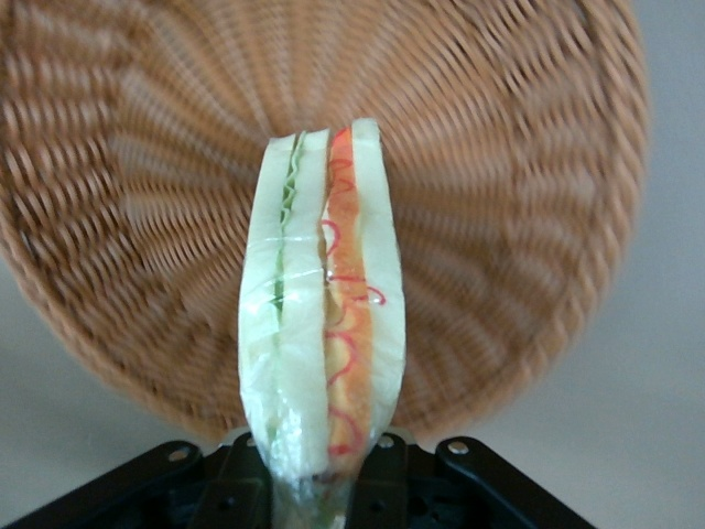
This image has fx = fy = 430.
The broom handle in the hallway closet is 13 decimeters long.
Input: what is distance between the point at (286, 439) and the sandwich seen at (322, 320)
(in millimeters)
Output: 31 millimetres
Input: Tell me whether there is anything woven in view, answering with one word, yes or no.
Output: Yes
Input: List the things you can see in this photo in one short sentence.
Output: A wrapped toy-like sandwich, a round woven basket and a black gripper are in view.
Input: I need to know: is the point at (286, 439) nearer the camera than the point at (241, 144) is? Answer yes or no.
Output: yes
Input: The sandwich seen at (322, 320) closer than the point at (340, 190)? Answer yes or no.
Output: yes
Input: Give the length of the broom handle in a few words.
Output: 13 decimeters
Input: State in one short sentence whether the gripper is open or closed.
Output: The gripper is closed on the item it's holding.
